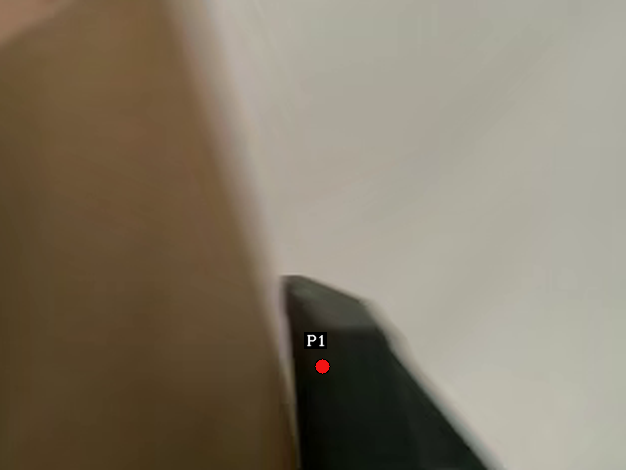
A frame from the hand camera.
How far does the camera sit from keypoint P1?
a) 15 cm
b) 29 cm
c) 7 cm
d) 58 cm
c)
